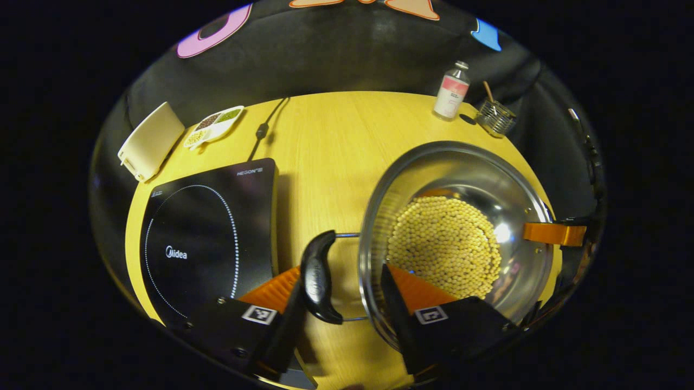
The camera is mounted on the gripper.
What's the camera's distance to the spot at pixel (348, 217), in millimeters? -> 202 mm
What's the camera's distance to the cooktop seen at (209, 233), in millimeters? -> 133 mm
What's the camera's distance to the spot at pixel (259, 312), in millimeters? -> 61 mm
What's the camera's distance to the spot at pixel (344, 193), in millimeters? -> 219 mm
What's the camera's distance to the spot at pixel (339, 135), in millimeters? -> 279 mm
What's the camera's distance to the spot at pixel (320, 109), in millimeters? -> 328 mm
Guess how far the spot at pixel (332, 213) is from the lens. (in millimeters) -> 205 mm
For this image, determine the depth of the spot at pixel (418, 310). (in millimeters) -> 66 mm
